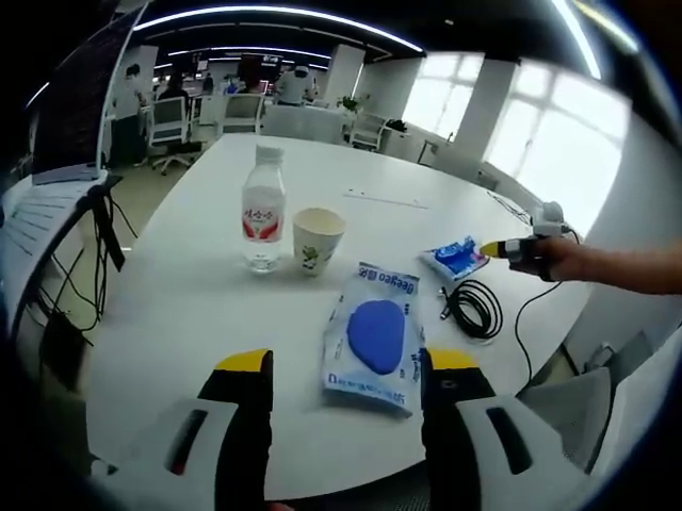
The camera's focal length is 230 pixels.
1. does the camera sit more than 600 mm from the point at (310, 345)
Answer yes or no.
No
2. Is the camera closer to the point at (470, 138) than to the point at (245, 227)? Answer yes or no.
No
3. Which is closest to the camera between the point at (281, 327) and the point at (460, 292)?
The point at (281, 327)
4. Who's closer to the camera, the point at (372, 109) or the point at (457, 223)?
The point at (457, 223)
